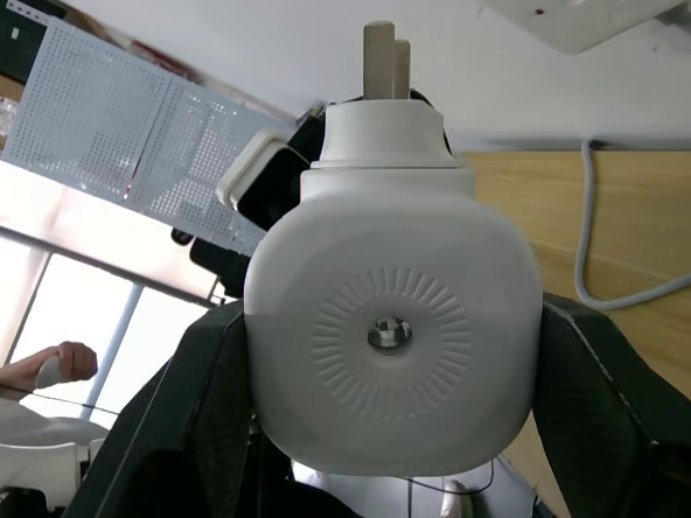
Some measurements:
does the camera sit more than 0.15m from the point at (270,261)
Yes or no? no
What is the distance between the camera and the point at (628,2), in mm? The camera is 185mm from the point at (628,2).
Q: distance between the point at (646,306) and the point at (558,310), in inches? Just about 12.2in.
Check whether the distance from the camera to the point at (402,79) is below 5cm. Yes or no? no
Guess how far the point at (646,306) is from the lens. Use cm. The depth is 33.4cm.
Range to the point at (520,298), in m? It's about 0.083m away.
